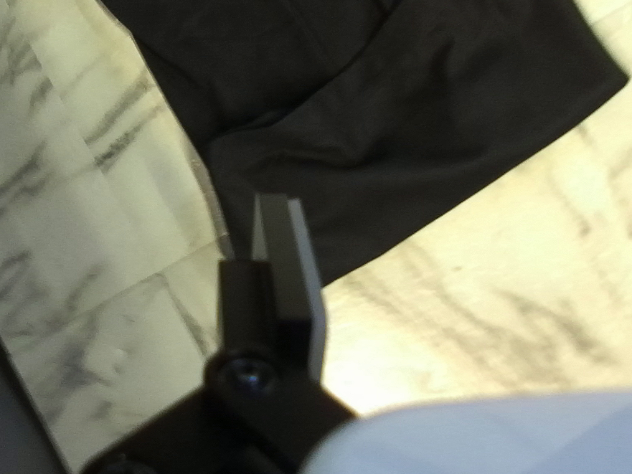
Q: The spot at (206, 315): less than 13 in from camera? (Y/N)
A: N
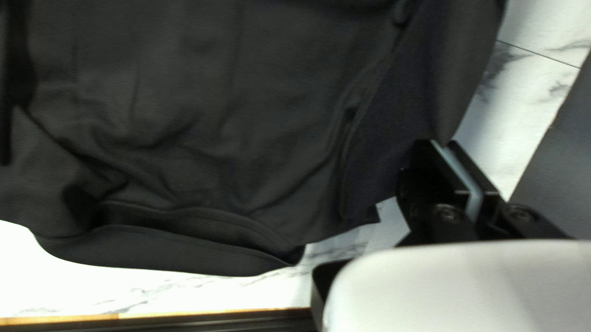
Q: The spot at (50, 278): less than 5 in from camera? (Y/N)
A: N
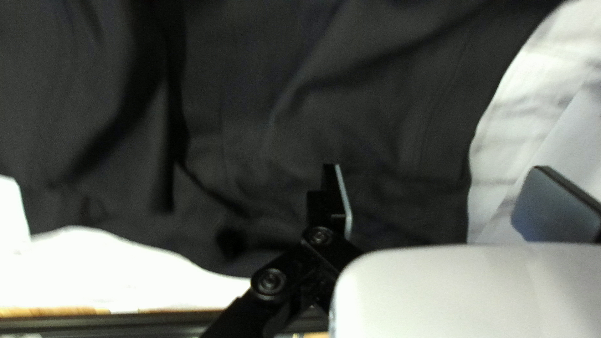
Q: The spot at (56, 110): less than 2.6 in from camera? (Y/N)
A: N
